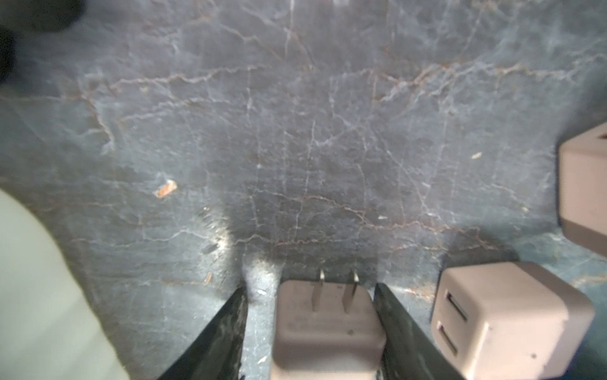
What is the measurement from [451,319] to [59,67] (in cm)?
16.8

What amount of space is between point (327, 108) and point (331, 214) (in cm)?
3.8

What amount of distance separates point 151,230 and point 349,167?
3.12 inches

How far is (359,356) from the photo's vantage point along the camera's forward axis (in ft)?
0.235

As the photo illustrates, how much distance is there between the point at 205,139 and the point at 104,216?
48 millimetres

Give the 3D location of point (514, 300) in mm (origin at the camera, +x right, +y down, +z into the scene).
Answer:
(82, 42, 83)

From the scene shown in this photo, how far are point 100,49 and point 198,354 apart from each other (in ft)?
0.293

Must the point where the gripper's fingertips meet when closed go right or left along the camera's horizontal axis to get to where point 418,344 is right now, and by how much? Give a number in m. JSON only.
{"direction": "right", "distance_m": 0.034}

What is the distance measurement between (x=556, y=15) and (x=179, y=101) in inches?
5.07

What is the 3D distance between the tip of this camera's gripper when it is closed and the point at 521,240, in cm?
10.4

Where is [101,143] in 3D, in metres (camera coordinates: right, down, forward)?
(-0.069, -0.013, 0.071)

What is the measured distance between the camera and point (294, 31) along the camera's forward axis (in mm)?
66

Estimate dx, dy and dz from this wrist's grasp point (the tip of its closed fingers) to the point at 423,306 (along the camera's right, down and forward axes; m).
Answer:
(0.059, 0.006, 0.011)

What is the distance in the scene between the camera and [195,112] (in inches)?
2.78

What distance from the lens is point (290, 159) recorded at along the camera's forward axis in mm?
78

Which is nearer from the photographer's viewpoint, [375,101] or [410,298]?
[375,101]

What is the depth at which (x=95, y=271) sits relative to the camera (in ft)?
0.278

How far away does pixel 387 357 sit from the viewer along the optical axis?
80 mm

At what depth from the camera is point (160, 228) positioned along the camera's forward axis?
0.082m

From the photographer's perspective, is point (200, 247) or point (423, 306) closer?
point (200, 247)

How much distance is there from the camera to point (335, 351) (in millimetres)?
70

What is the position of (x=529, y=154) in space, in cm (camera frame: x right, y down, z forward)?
(9.0, -1.2, 8.6)

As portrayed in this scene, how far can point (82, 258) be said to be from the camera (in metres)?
0.083

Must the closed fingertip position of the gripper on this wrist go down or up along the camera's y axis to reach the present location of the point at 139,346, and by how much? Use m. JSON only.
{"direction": "down", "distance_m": 0.020}
